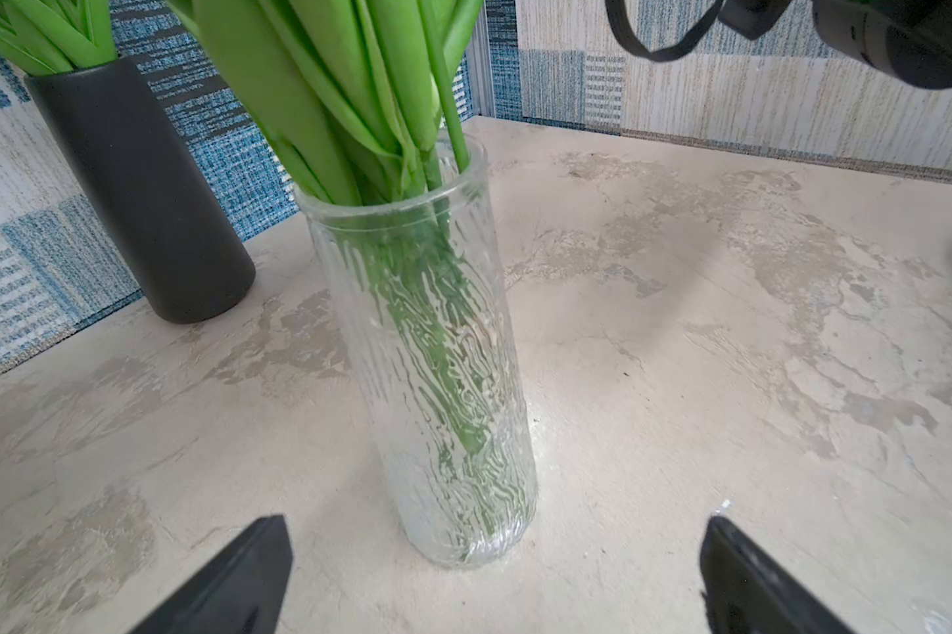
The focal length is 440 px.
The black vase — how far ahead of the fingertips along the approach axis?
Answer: About 30.4 cm.
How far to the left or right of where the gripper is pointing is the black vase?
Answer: Left by 28.1 cm.
